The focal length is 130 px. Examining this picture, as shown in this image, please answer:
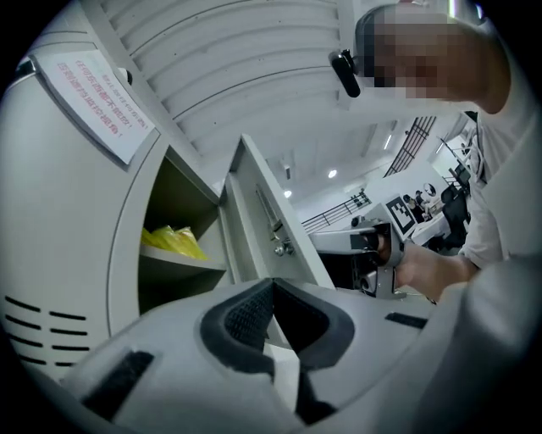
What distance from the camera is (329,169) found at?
18.477ft

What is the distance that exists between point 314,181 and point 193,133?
19.081 ft

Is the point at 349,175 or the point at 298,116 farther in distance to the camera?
the point at 349,175

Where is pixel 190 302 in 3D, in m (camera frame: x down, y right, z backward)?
(0.055, -0.051, -0.064)

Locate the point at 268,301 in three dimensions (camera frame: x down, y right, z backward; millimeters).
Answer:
(73, -2, -95)

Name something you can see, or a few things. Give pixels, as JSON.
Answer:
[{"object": "door", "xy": [263, 213]}]

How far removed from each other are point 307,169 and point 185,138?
4978 millimetres

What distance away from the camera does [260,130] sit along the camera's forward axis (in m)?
1.212

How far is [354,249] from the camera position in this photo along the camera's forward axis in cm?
14.7

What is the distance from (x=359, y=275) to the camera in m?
0.173

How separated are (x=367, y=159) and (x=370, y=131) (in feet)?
5.920

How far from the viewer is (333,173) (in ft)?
19.314

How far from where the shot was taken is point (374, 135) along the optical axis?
4.431 m

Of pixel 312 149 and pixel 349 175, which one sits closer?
pixel 312 149

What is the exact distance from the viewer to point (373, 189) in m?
5.770

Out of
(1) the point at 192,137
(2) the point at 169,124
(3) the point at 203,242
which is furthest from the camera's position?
(1) the point at 192,137

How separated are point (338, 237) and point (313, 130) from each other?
1.500 m

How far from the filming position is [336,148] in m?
4.666
